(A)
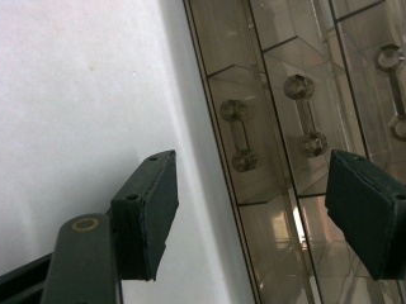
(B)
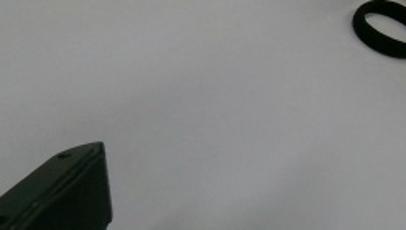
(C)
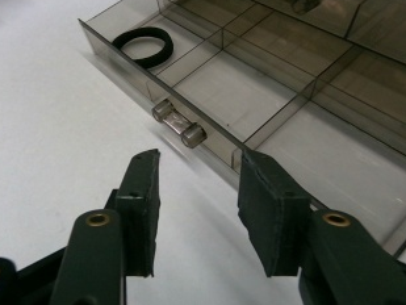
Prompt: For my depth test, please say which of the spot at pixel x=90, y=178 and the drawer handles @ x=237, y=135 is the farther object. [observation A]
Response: The drawer handles @ x=237, y=135, it's more distant.

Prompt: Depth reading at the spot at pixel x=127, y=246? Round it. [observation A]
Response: About 7 cm.

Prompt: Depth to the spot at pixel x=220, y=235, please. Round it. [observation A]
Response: The camera is 14 cm from the spot at pixel x=220, y=235.

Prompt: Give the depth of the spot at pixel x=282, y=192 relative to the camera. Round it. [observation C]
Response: Close to 7 cm.

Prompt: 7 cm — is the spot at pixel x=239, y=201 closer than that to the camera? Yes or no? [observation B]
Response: no

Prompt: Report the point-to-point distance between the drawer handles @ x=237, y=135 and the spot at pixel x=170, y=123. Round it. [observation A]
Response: I'd say 3 cm.

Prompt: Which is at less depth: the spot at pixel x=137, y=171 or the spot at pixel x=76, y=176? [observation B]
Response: Pretty sure it's the spot at pixel x=76, y=176.

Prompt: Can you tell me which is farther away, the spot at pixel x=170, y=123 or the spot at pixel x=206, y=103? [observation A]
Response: The spot at pixel x=206, y=103 is the farther one.

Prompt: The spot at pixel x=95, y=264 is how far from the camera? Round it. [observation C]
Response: Depth: 5 cm.

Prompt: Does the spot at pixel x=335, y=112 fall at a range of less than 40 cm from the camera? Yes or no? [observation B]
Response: yes

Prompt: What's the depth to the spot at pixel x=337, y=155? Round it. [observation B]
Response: About 15 cm.

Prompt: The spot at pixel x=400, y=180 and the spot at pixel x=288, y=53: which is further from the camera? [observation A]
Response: The spot at pixel x=288, y=53 is the farther one.

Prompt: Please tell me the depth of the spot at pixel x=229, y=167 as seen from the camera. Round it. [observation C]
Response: Looks like 16 cm.

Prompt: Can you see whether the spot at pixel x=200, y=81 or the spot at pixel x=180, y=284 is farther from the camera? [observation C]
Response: The spot at pixel x=200, y=81, I'd say.

